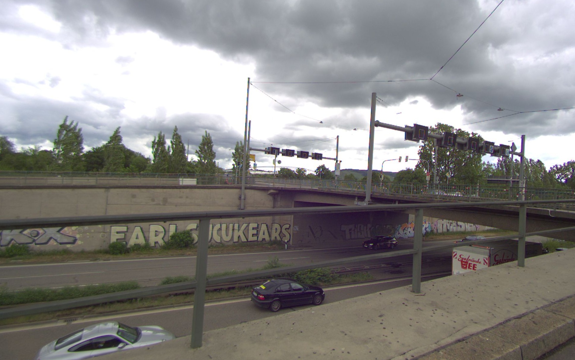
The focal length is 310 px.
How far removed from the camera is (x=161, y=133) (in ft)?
137

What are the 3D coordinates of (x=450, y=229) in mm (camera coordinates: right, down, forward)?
(29004, 8428, 54910)

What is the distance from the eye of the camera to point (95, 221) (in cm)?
2902

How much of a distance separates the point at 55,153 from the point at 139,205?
1406 centimetres

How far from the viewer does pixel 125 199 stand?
30145 mm

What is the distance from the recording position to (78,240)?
2843cm

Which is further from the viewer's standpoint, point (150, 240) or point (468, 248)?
point (150, 240)

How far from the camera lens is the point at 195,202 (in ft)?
109

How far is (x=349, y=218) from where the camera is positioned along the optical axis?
4306 cm

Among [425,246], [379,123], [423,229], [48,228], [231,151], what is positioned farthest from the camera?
[423,229]

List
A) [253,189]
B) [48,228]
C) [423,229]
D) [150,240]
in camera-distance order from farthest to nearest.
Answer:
[423,229] → [253,189] → [150,240] → [48,228]

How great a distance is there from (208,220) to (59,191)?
13.2 m

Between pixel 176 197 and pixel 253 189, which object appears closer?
pixel 176 197

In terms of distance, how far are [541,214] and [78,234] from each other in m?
34.2

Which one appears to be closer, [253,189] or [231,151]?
[253,189]

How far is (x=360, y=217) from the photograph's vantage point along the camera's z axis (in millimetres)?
44170

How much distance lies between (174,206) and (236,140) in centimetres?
1806

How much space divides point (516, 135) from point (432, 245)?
16546mm

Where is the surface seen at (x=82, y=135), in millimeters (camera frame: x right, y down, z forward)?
(-27450, -5736, 42917)

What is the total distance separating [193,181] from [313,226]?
52.5 ft

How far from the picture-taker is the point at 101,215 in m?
29.2

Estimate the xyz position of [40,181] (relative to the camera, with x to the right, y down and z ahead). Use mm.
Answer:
(-24906, 160, 32399)

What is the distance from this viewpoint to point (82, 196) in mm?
28543
